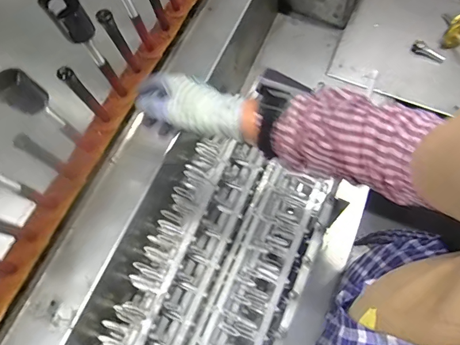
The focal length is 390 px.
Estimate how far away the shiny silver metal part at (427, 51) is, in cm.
98.3
